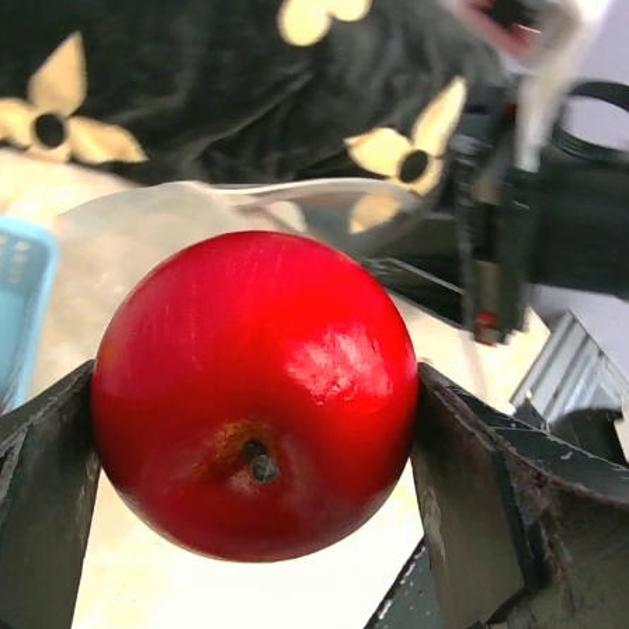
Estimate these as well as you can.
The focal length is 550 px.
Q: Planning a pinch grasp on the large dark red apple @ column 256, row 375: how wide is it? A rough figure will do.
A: 70 millimeters
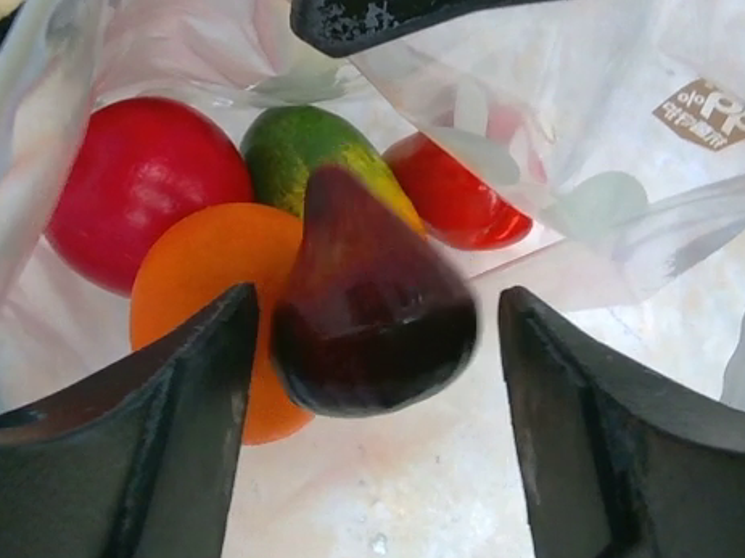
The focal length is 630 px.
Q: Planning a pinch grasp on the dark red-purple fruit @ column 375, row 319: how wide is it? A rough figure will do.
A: 39 millimeters
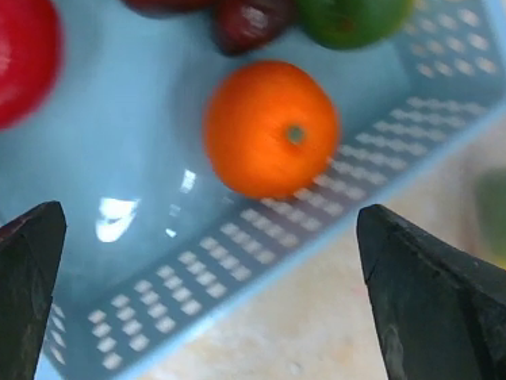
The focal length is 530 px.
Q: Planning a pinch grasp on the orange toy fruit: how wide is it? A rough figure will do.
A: 73 millimeters
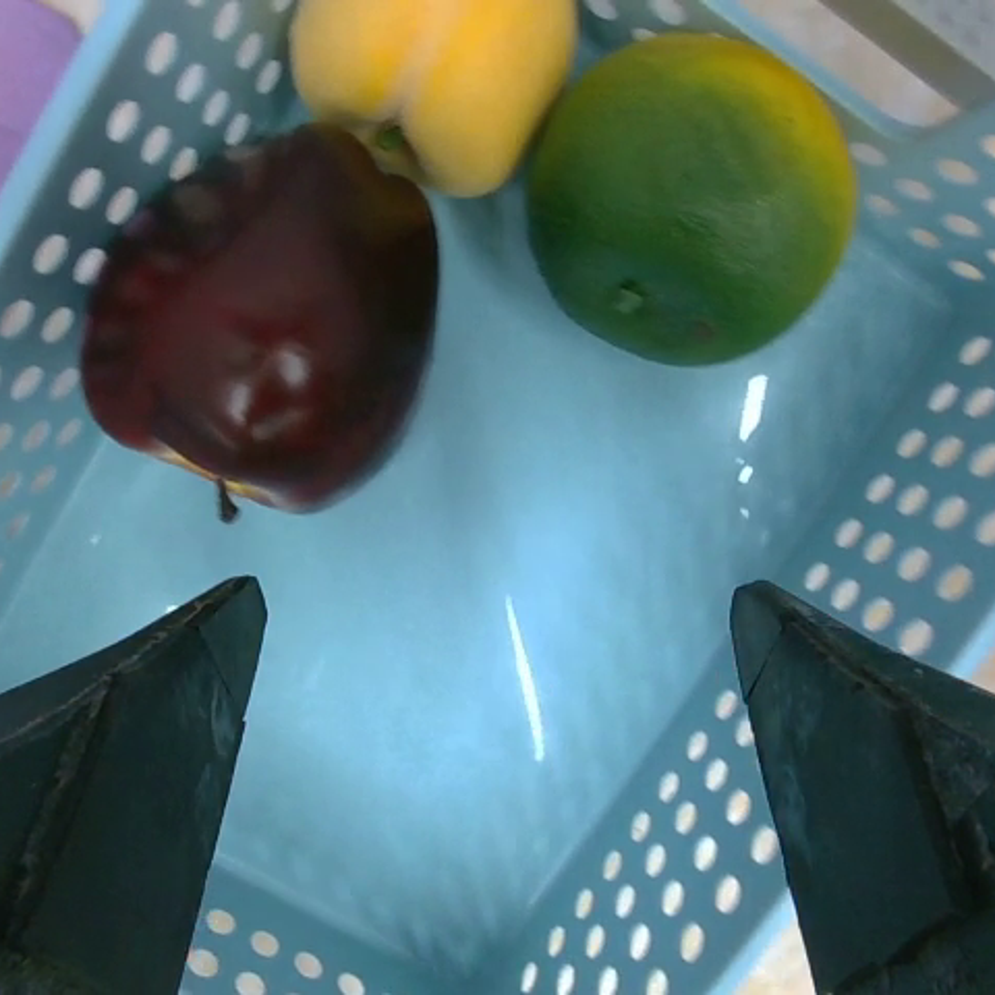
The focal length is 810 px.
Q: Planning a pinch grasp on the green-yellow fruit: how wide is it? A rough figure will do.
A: 71 millimeters
